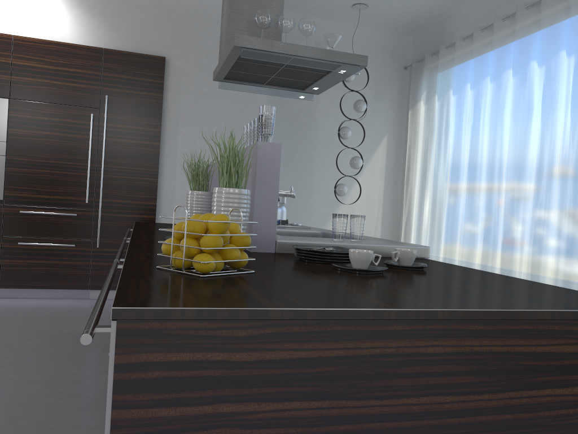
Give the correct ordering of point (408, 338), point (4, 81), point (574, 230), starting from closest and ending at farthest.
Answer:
point (408, 338)
point (574, 230)
point (4, 81)

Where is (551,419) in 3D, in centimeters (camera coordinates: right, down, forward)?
(58, 45, 111)

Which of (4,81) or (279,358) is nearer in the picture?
(279,358)

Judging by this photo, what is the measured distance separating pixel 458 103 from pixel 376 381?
524 centimetres

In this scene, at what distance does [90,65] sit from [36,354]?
2.93 m

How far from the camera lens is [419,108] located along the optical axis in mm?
6519

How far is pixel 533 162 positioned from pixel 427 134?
1.85m

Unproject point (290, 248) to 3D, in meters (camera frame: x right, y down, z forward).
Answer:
(0.01, 0.13, 2.07)

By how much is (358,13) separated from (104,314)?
15.0 ft

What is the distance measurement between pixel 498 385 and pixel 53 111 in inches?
191

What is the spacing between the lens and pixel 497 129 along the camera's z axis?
5046 mm

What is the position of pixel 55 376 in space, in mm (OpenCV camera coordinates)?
(-1329, 906, 2843)

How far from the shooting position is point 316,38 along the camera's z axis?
6530 mm

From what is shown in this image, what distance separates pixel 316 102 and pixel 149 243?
4827 mm

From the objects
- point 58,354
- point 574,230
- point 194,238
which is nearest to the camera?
point 194,238

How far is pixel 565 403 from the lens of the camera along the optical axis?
1.12 m

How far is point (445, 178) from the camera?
5.87 meters

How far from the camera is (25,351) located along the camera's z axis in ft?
10.7

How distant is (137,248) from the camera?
1861mm

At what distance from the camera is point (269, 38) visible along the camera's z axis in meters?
3.47

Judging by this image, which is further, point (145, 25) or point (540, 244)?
point (145, 25)

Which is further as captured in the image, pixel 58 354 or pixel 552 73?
pixel 552 73

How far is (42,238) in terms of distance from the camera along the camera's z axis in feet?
15.9
